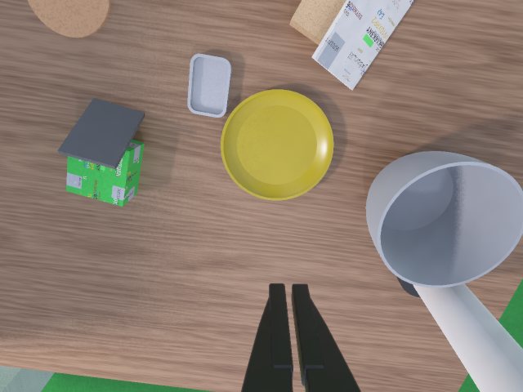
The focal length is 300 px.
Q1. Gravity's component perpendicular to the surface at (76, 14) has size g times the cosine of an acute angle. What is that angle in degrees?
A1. 0

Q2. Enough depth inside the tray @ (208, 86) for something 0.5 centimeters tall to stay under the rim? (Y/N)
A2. Y

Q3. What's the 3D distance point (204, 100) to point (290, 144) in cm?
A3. 12.7

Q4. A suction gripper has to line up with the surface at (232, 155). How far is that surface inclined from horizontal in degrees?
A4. 29

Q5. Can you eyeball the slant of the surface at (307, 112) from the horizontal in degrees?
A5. 28

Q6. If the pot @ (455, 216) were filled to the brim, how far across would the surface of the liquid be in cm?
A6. 15.2

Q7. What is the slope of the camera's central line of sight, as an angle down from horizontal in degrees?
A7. 67

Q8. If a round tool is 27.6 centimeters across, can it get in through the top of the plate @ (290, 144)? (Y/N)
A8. N

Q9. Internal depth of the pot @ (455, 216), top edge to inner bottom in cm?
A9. 10.2

